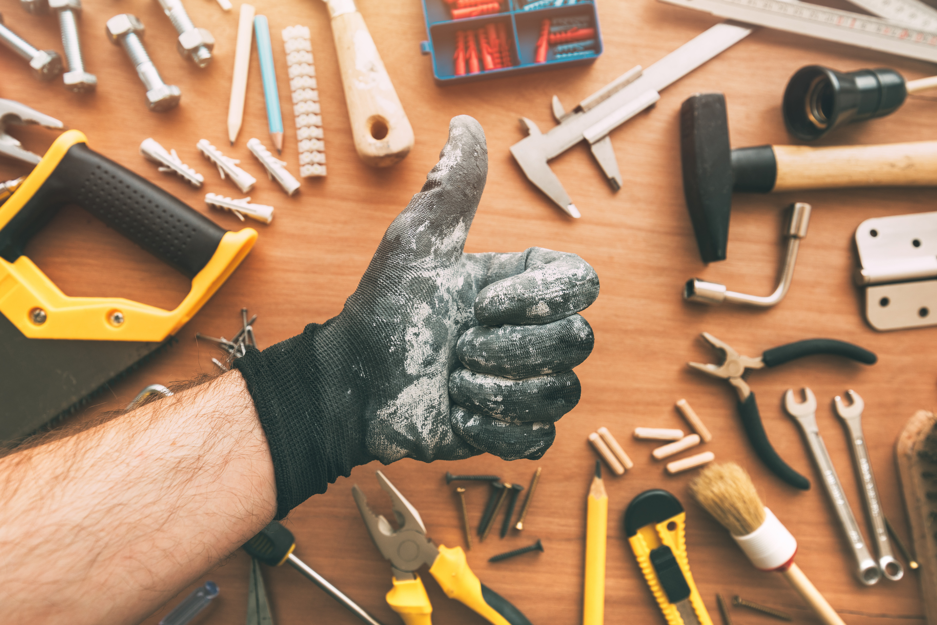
- longest extent of the blue pencil near (x=269, y=80): 93 millimetres
- the work glove near (x=428, y=346) measured width: 126 millimetres
- depth at the work glove near (x=428, y=346): 289 millimetres
- larger physical object the black glove cuff or the open-end wrench near (x=833, y=483): the open-end wrench
- the blue pencil near (x=269, y=80) physical width: 8 millimetres
- the pliers near (x=748, y=397) width (real): 77 millimetres
